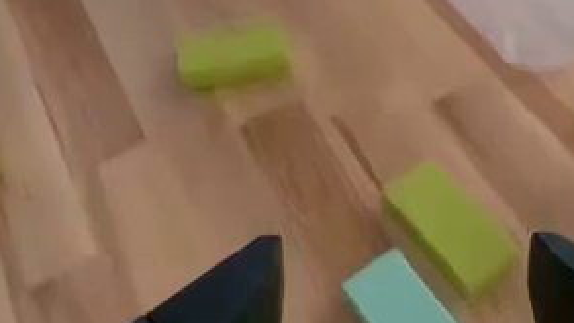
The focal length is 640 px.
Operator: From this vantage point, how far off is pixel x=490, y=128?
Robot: Approximately 12.6 in
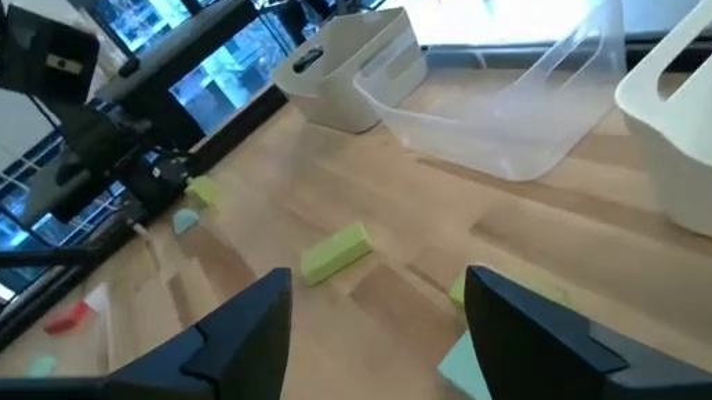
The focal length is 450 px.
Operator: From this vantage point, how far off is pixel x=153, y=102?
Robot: Approximately 41.6 in
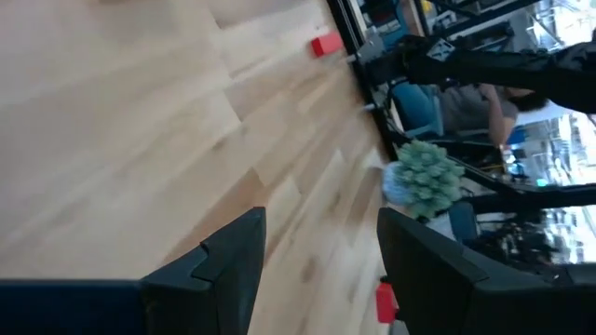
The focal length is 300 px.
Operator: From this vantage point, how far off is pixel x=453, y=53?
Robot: Approximately 20.8 in
